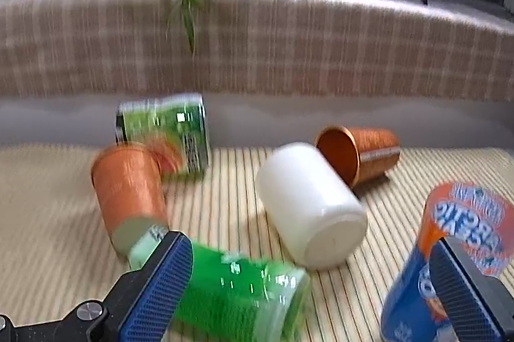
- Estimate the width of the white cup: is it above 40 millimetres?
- Yes.
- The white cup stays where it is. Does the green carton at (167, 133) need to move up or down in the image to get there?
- Down.
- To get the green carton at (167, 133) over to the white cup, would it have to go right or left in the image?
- Right.
